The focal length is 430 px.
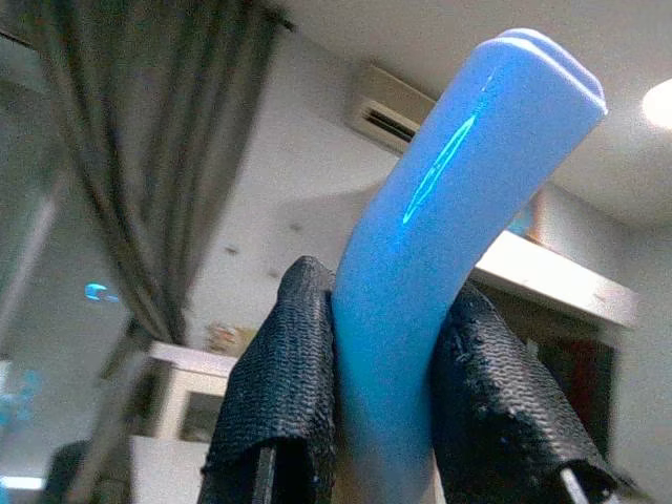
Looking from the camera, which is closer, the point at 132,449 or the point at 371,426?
the point at 371,426

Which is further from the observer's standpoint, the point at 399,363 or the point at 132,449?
the point at 132,449

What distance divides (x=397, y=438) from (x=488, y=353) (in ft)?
0.071

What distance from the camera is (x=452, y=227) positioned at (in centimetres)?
7.1

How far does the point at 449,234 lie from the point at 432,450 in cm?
3.7

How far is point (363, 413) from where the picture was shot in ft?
0.232

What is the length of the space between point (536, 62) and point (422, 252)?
0.034 meters

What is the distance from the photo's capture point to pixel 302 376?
0.060 m

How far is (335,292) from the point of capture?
0.077 metres

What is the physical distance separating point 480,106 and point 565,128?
0.048 ft

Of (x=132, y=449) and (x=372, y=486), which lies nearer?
(x=372, y=486)

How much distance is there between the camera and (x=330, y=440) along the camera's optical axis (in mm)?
57

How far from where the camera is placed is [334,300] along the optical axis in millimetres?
77

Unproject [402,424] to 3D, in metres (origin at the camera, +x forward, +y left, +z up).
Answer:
(0.071, -0.011, -0.030)

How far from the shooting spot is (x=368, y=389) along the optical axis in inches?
2.77

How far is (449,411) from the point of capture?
0.209ft

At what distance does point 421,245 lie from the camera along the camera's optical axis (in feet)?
0.232

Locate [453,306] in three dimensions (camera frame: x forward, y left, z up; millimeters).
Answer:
(76, -21, -10)

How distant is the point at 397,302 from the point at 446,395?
16 mm

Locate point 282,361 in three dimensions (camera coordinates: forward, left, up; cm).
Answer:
(6.1, 0.8, -1.6)

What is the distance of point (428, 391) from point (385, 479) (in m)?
0.018
